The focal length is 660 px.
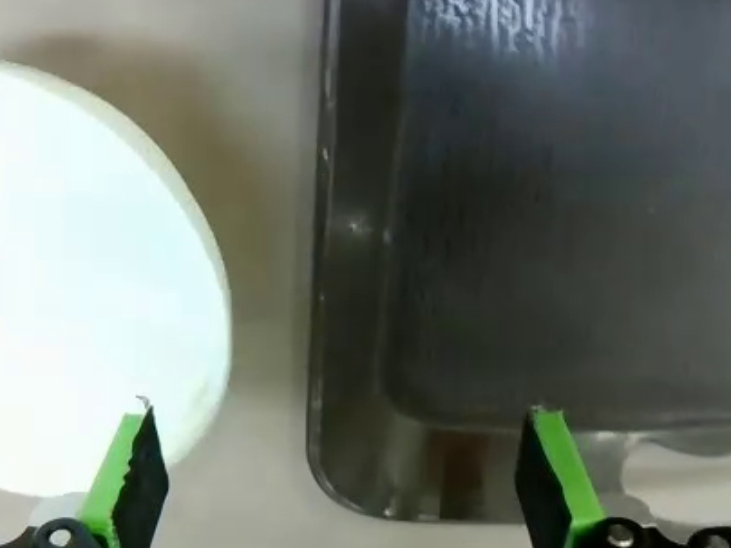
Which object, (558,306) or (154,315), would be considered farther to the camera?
(558,306)

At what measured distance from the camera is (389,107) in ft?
0.50

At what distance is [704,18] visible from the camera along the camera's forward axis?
0.14 metres

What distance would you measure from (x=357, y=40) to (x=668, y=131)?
85mm

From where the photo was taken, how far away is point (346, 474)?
7.09 inches

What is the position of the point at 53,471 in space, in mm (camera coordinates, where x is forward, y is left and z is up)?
(143, 76, -49)

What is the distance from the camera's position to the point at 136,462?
0.12 meters

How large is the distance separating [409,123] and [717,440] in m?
0.16

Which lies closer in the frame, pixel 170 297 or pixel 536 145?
pixel 170 297

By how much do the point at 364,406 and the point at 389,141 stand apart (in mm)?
77

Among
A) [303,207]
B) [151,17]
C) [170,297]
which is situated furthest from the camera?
[303,207]

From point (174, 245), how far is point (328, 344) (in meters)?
0.05

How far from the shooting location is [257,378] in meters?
0.19

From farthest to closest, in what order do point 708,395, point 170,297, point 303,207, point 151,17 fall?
point 708,395 → point 303,207 → point 151,17 → point 170,297

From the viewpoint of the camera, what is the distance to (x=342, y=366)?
170 mm

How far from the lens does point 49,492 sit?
0.477 feet

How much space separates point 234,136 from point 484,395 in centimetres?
10.4

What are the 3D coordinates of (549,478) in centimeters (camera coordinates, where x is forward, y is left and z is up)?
(11.5, -3.4, -3.8)

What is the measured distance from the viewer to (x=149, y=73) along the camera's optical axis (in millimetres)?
152

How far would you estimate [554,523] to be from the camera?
0.11 meters

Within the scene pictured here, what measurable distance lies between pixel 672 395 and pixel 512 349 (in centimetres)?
6.1

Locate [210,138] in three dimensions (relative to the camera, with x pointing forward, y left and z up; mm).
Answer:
(159, 39, 34)

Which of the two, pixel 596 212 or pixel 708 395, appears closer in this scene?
pixel 596 212
